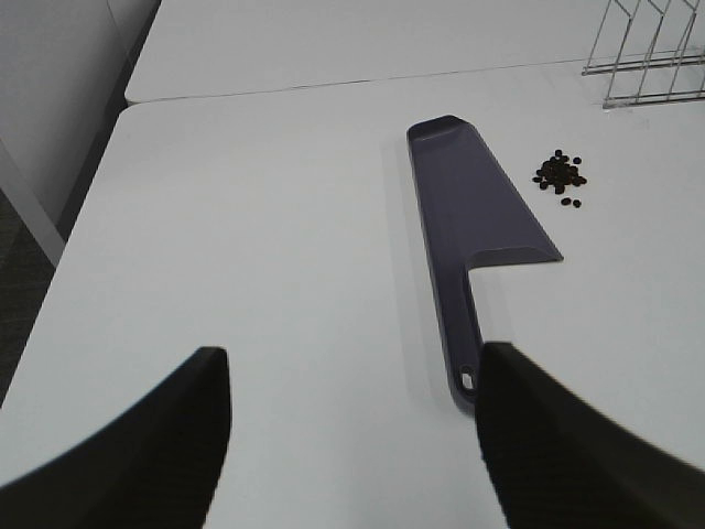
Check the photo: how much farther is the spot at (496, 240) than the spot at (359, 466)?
4.8 inches.

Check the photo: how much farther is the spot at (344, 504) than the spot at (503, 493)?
9.3 inches.

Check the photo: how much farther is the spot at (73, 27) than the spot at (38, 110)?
3.4 inches.

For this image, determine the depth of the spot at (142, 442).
3.1 inches.

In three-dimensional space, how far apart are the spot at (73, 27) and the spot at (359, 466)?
23.8 inches.

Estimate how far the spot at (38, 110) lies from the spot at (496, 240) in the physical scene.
18.9 inches.

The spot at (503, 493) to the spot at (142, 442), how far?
2.7 inches.

